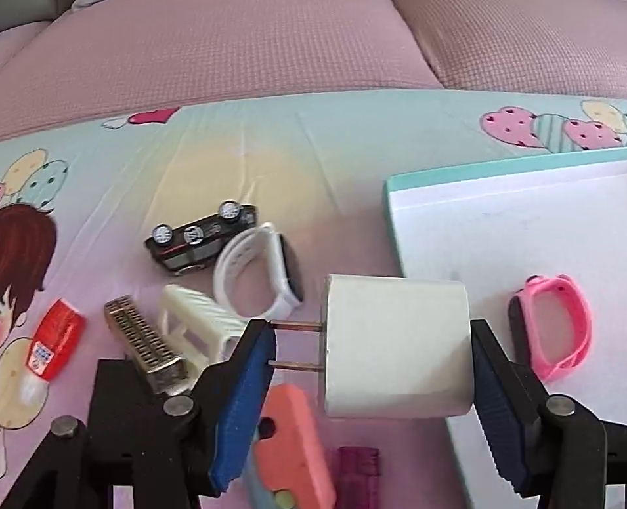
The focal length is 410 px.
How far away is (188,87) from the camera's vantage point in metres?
0.393

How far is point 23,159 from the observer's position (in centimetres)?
33.7

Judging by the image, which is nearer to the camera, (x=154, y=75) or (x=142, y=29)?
(x=154, y=75)

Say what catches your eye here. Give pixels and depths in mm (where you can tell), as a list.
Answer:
- purple lighter [357, 502]: 167 mm
- white smartwatch [260, 267]
- cartoon-print cloth [247, 168]: 298 mm
- red glue bottle [53, 346]: 211 mm
- harmonica [144, 353]: 183 mm
- orange-and-green utility knife [293, 456]: 174 mm

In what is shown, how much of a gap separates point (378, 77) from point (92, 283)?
13.39 inches

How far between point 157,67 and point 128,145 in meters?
0.150

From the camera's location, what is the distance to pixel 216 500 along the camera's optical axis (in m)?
0.178

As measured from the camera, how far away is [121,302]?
0.227 m

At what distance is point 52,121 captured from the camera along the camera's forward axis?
391 millimetres

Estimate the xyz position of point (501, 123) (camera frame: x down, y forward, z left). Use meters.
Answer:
(-0.114, 0.311, -0.162)

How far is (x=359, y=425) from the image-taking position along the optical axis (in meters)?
0.196

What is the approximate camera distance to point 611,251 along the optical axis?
0.741 ft

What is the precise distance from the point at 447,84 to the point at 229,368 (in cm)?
43.3

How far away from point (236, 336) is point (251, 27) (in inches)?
16.49

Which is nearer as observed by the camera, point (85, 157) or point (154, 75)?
point (85, 157)

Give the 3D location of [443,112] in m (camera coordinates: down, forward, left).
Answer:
(-0.124, 0.323, -0.112)

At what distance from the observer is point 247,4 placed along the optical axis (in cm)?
49.5

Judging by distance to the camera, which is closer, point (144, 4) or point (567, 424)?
point (567, 424)
